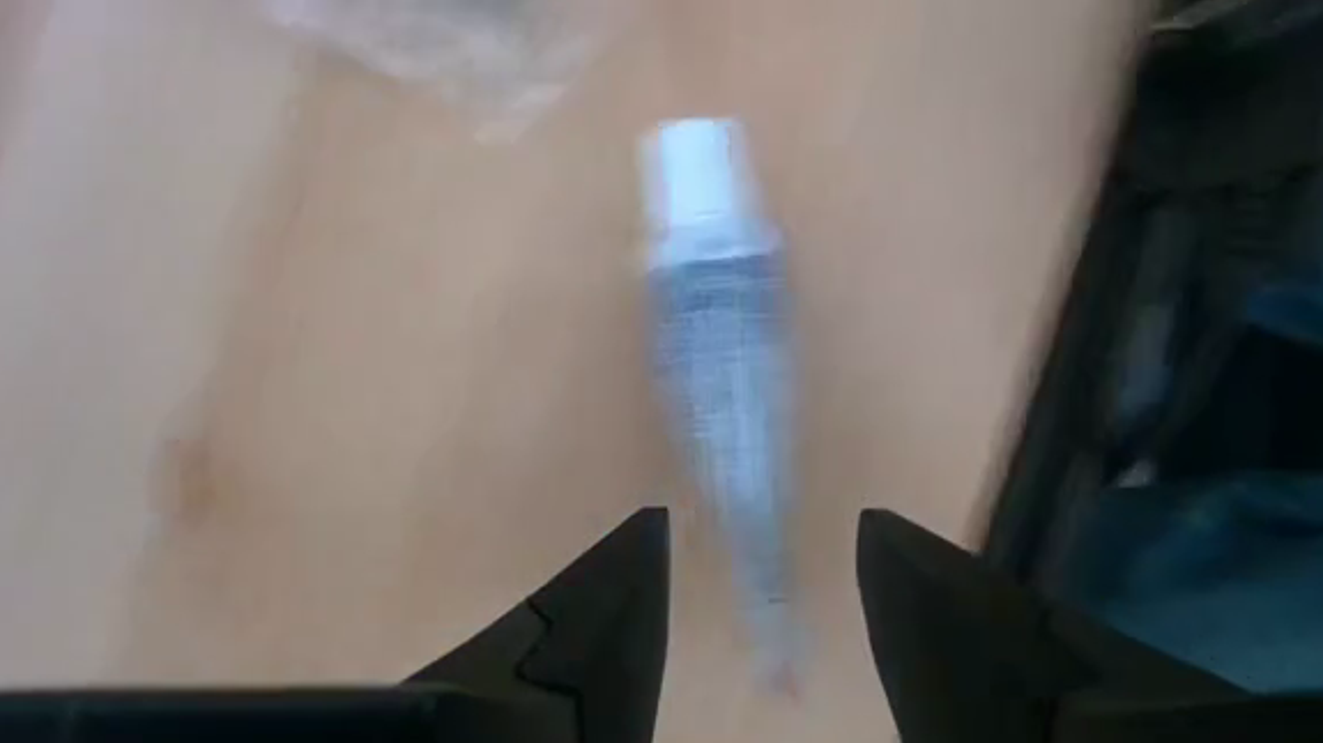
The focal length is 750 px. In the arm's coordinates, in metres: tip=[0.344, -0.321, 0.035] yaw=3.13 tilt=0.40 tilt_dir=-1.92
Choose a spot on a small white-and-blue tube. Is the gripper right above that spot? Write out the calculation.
Small white-and-blue tube: at (719, 392)
Spot straight below the gripper: (730, 522)
Offset right in the picture ≈ -0.004 m
Offset up in the picture ≈ 0.024 m
Picture right, in the arm's axes = (cos(yaw), sin(yaw)) = (cos(3.13), sin(3.13)) = (-1.000, 0.012)
Picture up, in the arm's axes = (-sin(yaw), cos(yaw)) = (-0.012, -1.000)
Move = offset right · picture right + offset up · picture up = -0.004 · (-1.000, 0.012) + 0.024 · (-0.012, -1.000) = (0.004, -0.024) m
Target = tip + move = (0.344, -0.321) + (0.004, -0.024) = (0.348, -0.345) m
Distance to move = √(0.004² + (-0.024)²) = 0.024 m
Lined up (within 0.02 m)? 0.024 ≥ 0.02, so no
